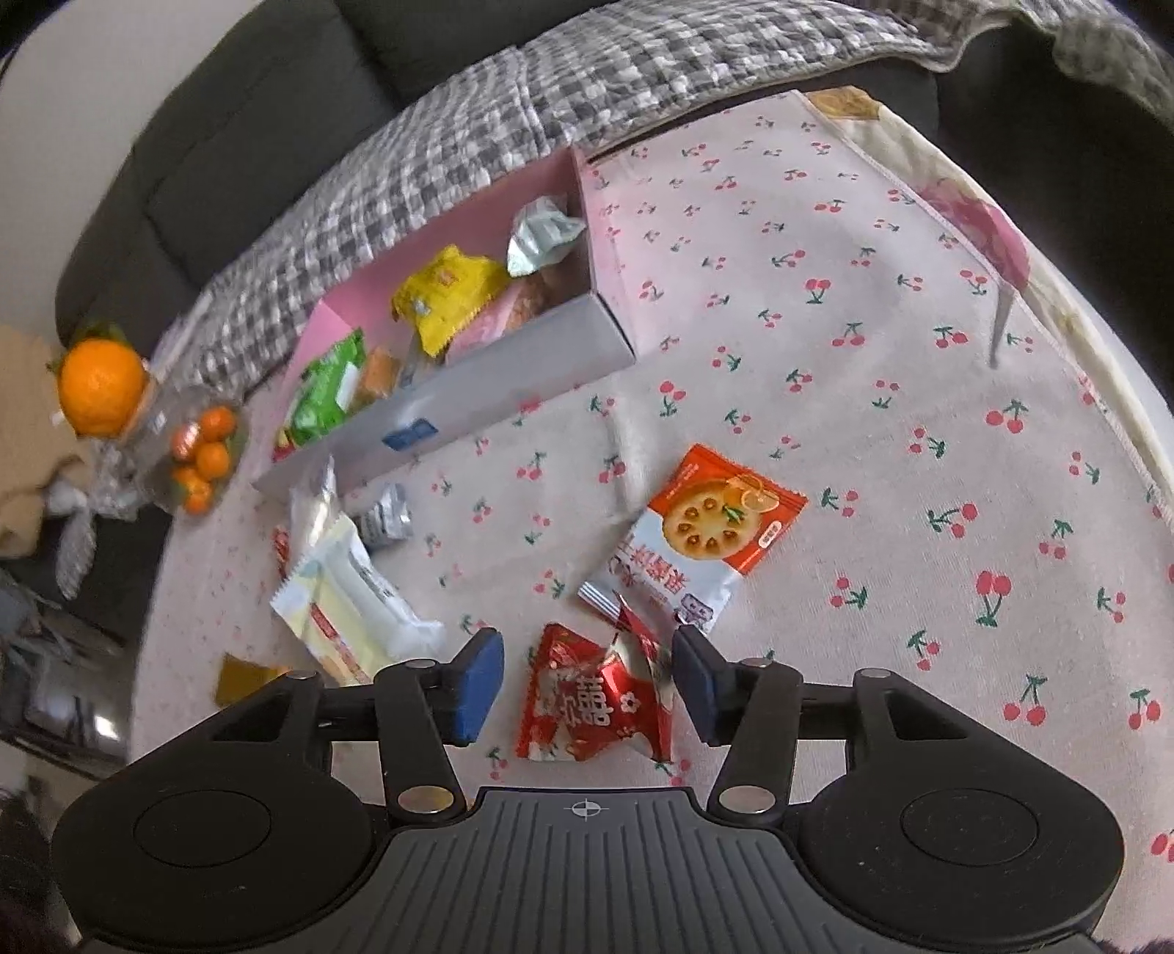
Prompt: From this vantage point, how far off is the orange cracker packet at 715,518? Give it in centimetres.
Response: 18.2 cm.

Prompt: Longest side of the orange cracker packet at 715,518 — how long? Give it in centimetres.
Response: 6.3 cm.

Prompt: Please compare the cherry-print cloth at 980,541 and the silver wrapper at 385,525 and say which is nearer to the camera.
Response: The cherry-print cloth.

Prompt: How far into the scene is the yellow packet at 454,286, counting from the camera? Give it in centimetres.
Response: 27.9 cm.

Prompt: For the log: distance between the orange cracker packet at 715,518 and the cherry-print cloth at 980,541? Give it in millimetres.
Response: 91 mm.

